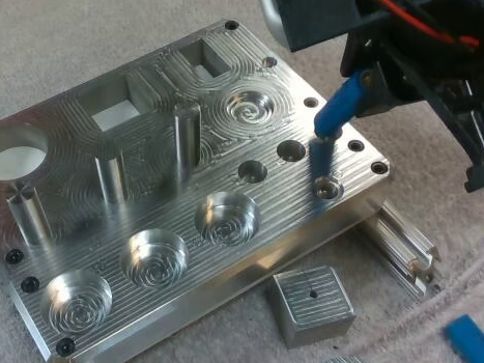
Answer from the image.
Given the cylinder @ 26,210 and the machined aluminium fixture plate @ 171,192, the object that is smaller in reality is the cylinder.
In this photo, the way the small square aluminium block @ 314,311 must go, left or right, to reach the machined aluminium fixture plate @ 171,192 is left.
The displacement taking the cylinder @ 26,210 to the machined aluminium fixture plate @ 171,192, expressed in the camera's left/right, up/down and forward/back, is 8.0 cm to the right, 1.3 cm up and 4.7 cm forward.
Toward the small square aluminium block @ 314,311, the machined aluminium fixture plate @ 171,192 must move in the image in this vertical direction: down.
